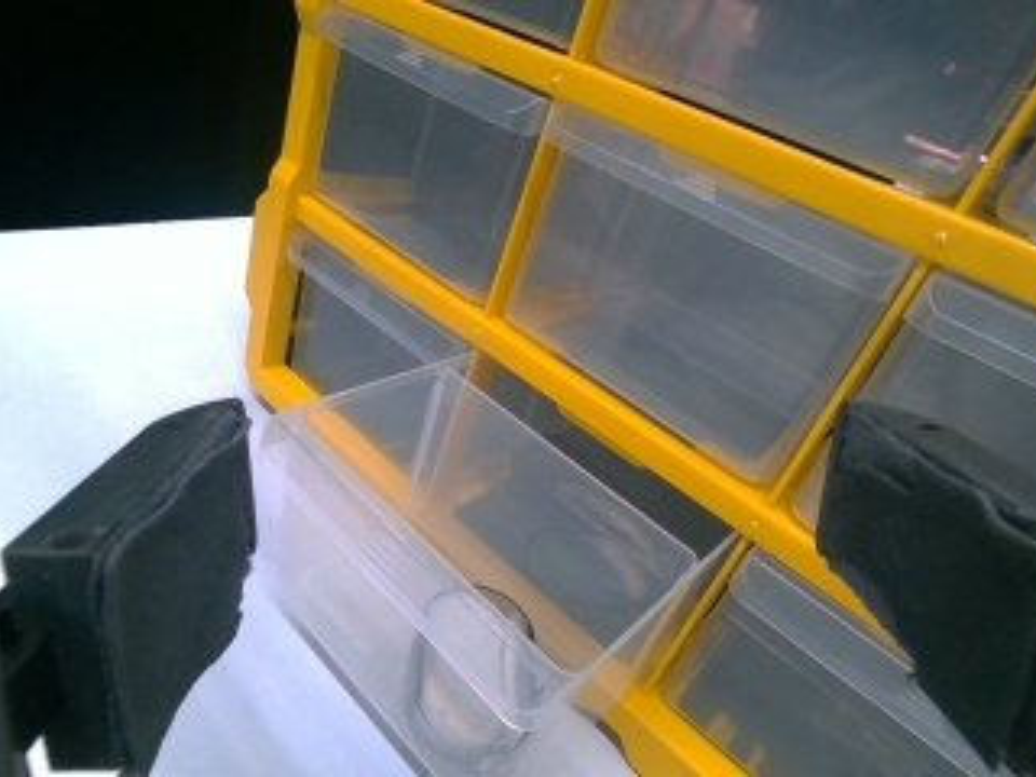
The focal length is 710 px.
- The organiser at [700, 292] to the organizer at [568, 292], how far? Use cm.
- It's about 4.9 cm.
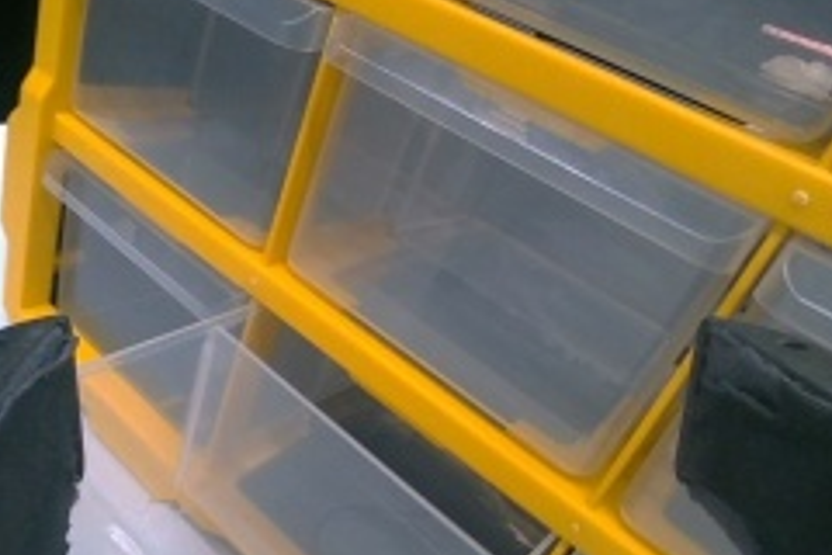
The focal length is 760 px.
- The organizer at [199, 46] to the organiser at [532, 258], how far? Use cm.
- It's about 13.0 cm.
